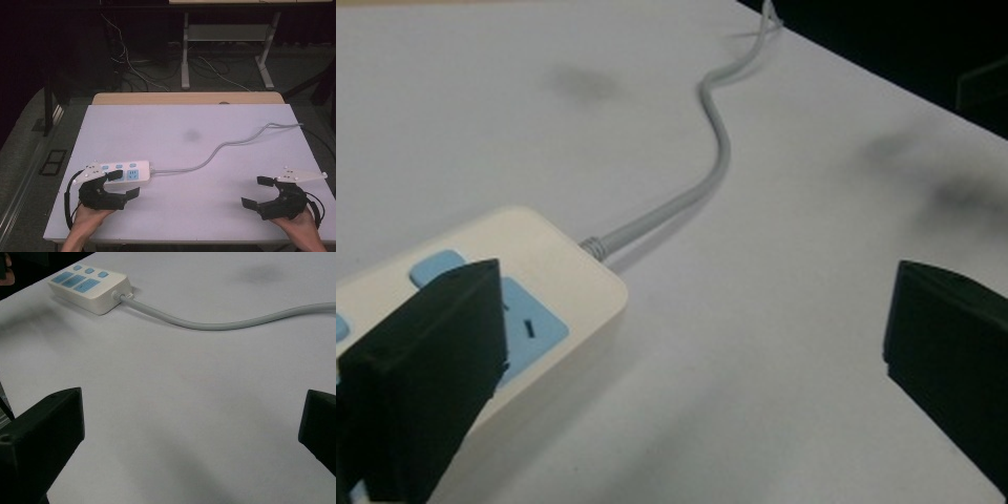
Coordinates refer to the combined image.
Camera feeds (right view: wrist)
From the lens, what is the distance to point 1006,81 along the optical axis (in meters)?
0.328

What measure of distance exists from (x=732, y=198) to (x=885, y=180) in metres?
0.156

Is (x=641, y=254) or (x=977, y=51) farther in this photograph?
(x=977, y=51)

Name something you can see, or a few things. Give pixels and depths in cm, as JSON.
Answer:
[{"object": "strip", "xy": [521, 261], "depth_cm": 17.7}]

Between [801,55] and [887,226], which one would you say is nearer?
[887,226]

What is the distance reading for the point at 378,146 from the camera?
240 mm

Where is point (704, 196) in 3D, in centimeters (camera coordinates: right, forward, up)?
(2.0, 29.0, 3.5)

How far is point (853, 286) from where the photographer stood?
0.879 feet

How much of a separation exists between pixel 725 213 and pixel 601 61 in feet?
0.643

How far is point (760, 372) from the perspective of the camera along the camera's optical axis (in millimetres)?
207

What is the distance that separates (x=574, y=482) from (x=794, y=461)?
8.6 cm

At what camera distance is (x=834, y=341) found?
23.3 cm

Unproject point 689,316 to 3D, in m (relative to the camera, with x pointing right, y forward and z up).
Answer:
(0.008, 0.219, -0.031)

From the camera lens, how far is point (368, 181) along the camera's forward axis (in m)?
0.220

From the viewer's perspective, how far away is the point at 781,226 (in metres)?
0.291

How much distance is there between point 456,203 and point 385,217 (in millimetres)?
33

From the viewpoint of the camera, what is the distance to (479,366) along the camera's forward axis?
0.081m

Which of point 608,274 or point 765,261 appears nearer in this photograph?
point 608,274
